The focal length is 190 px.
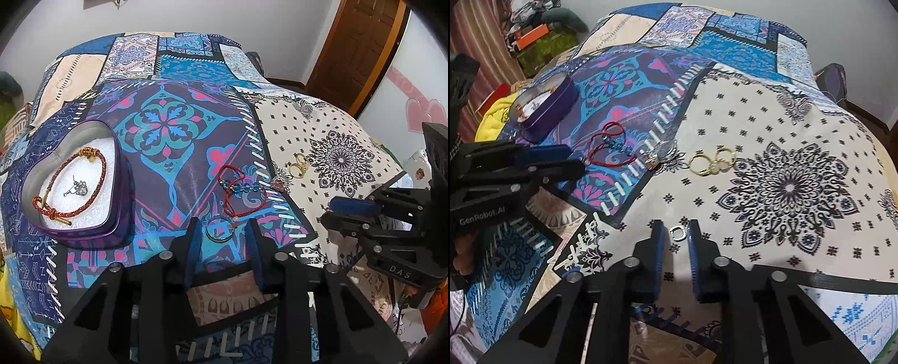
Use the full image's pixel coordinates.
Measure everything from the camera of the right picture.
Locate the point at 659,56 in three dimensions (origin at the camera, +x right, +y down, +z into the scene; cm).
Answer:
(-2.0, -17.2, 21.5)

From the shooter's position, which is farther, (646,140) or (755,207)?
(646,140)

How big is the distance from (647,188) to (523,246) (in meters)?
0.119

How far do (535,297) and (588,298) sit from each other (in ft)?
0.242

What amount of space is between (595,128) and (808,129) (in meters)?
0.212

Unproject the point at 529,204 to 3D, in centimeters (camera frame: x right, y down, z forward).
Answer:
(-13.1, 2.1, 13.1)

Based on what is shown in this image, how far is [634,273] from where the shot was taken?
0.238ft

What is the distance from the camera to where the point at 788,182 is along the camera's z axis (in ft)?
0.384

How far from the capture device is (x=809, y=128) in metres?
0.141

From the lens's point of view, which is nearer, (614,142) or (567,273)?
(567,273)

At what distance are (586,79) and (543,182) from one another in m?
0.181

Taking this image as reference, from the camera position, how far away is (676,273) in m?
0.103

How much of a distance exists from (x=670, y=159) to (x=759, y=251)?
0.101 m

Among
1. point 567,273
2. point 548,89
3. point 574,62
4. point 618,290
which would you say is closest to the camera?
point 618,290

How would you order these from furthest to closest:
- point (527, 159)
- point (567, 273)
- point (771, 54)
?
1. point (771, 54)
2. point (527, 159)
3. point (567, 273)

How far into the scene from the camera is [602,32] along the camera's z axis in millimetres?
428

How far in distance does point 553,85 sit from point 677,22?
19.46 inches

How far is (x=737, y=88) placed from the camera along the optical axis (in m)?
0.170

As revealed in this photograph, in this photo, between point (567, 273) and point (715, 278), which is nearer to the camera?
point (715, 278)

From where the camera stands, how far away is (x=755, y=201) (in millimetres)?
120

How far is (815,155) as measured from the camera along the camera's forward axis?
0.381ft

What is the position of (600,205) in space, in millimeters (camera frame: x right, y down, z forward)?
(-55, 18, 131)

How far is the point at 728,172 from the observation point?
14.6 centimetres
